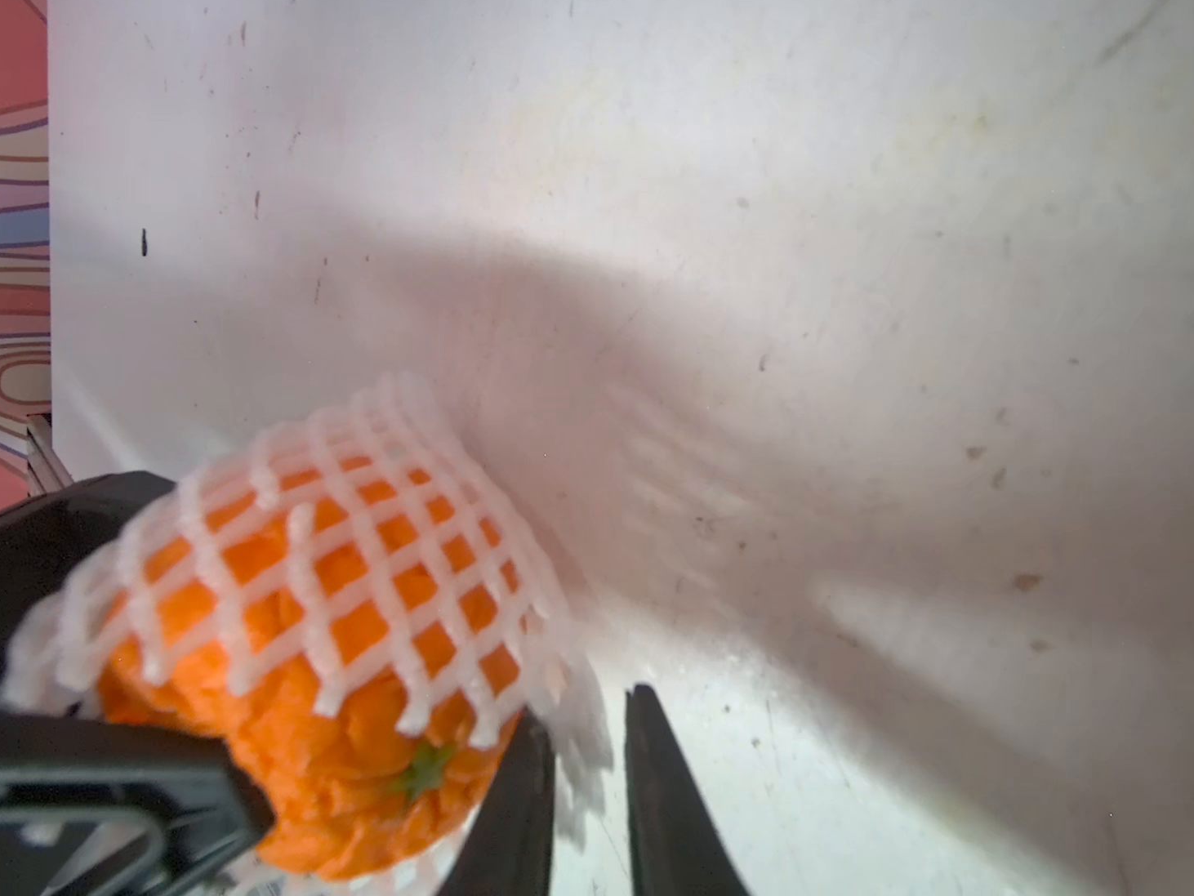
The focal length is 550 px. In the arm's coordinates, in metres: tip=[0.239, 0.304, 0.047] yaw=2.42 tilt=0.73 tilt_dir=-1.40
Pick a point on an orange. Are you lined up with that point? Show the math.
Orange: pixel (368, 791)
Where the gripper would land if lowered vertically: (689, 640)
Gap right in the picture ≈ -0.024 m
Gap up in the picture ≈ -0.006 m
Picture right, in the arm's axes = (cos(yaw), sin(yaw)) = (cos(2.42), sin(2.42)) = (-0.751, 0.661)
Picture up, in the arm's axes = (-sin(yaw), cos(yaw)) = (-0.661, -0.751)
Move = gap right × picture right + gap up × picture up = -0.024 × (-0.751, 0.661) + (-0.006) × (-0.661, -0.751) = (0.022, -0.011) m
New position = tip + move = (0.239, 0.304) + (0.022, -0.011) = (0.261, 0.293) m
Length of the move = √(0.022² + (-0.011)²) = 0.025 m
Lined up (within 0.02 m)? 0.025 ≥ 0.02, so no
